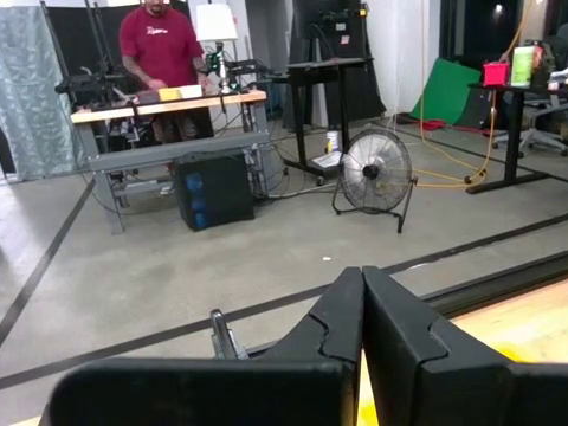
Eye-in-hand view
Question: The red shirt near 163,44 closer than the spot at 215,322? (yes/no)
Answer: No.

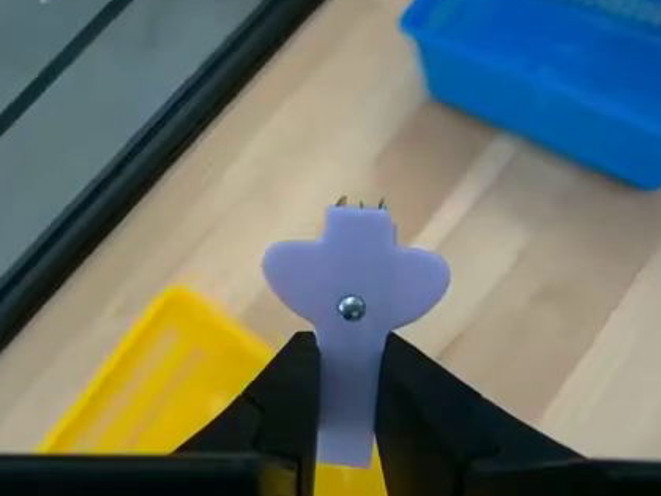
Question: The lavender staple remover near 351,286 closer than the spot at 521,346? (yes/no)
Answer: Yes.

